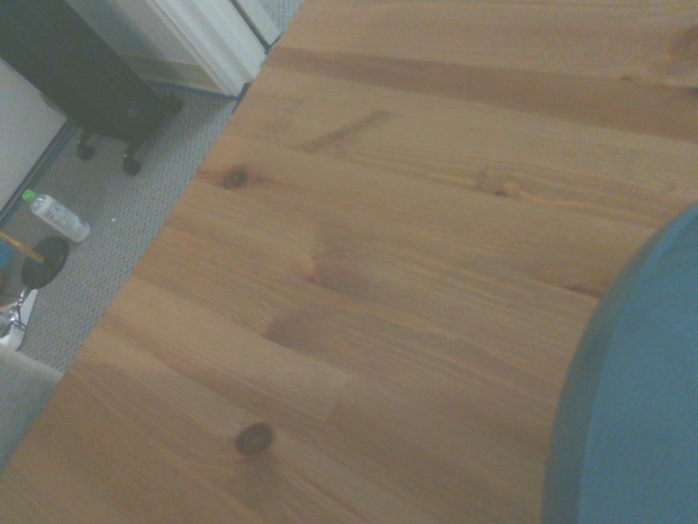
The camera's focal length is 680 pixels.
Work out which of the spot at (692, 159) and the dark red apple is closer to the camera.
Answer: Not in view.
What's the straight distance from the spot at (8, 479) over to the spot at (441, 115) in centimetres?
Answer: Approximately 40.6 cm.
Locate the small bottle with one point.
Answer: (54, 215)
